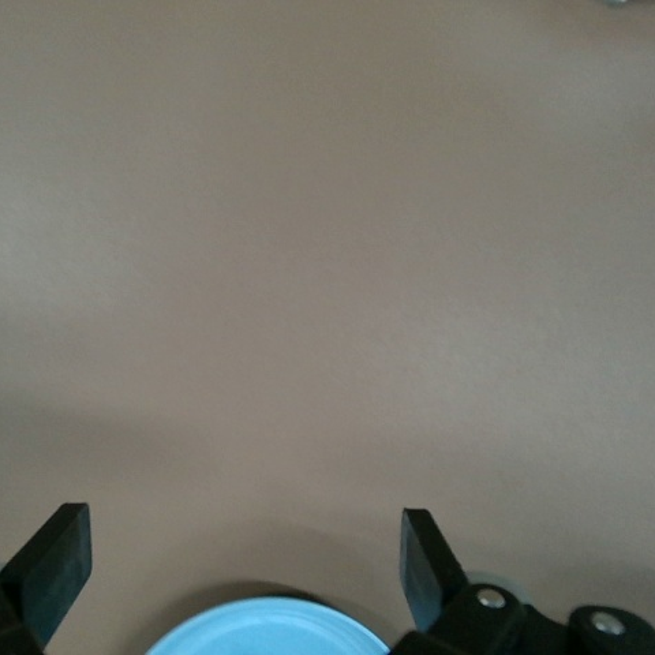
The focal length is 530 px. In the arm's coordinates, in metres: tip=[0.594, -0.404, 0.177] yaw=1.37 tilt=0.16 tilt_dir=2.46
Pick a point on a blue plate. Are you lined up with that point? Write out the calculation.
Blue plate: at (258, 627)
Going straight down, the gripper lands at: (245, 443)
Offset right in the image ≈ 0.006 m
Offset up in the image ≈ -0.116 m
Image right, in the arm's axes = (cos(yaw), sin(yaw)) = (cos(1.37), sin(1.37)) = (0.199, 0.980)
Image up, in the arm's axes = (-sin(yaw), cos(yaw)) = (-0.980, 0.199)
Move = offset right * image right + offset up * image up = 0.006 * (0.199, 0.980) + (-0.116) * (-0.980, 0.199) = (0.115, -0.017) m
Goal = tip + move = (0.594, -0.404) + (0.115, -0.017) = (0.709, -0.421) m
Length of the move = sqrt(0.115^2 + (-0.017)^2) = 0.116 m
Lined up (within 0.02 m)? 0.116 >= 0.02, so no
